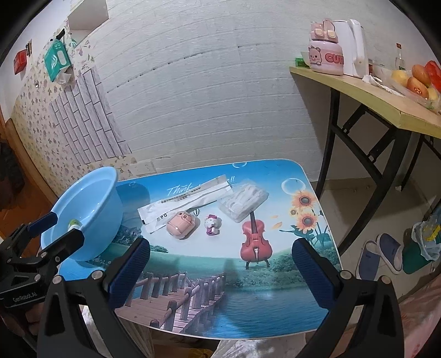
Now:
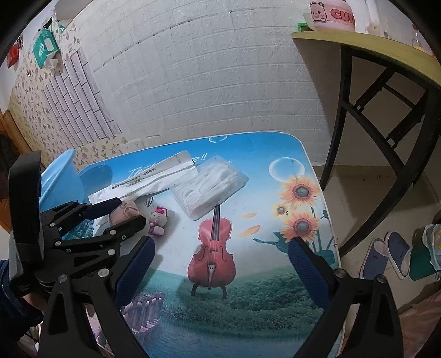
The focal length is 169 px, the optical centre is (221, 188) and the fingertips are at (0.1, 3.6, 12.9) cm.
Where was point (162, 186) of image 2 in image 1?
[206, 200]
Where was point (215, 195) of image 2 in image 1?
[251, 205]
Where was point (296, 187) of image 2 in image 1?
[301, 197]
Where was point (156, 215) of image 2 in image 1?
[212, 220]
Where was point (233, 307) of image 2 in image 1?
[274, 271]
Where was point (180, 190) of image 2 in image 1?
[225, 203]
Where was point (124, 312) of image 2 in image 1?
[192, 294]
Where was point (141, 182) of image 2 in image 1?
[189, 198]
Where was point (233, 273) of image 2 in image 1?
[271, 251]
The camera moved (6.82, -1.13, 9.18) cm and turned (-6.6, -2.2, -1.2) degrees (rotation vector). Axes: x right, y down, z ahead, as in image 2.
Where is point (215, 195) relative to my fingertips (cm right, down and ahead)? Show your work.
Match in image 1: (251, 205)
Lens distortion: small
With the camera's turn undone = (251, 205) rotated by (6.6, 2.2, 1.2) degrees = (257, 186)
Shift in x = 257 - 215 = 42 px
Pixels from centre = 257 - 221 = 36 px
Depth = (focal length × move right - pixels from centre × move ahead) / shift = (169 × 6.82 - 36 × 9.18) / 42 = (1152.58 - 330.48) / 42 = 822.1 / 42 = 19.6 cm
Right of the camera = (x - centre x) × depth / focal length = (215 - 221) × 19.6 / 169 = -0.7 cm
Down from the camera = (y - centre y) × depth / focal length = (195 - 188) × 19.6 / 169 = 0.8 cm
From the fingertips = (right, down, depth) - fingertips = (-0.7, 0.8, 19.6) - (0.1, 3.6, 12.9) = (-0.8, -2.8, 6.7) cm
Would closing now pinch that exact spot? no
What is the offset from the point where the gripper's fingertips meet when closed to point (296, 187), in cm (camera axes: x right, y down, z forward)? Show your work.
Match in image 1: (301, 197)
Lens distortion: too large to triangulate
Estimated depth ≈ 19.0 cm
Right of the camera ≈ 9.2 cm
Down from the camera ≈ -0.2 cm
From the fingertips = (right, down, depth) - fingertips = (9.2, -0.2, 19.0) - (0.1, 3.6, 12.9) = (9.1, -3.8, 6.1) cm
Would closing now pinch that exact spot? no
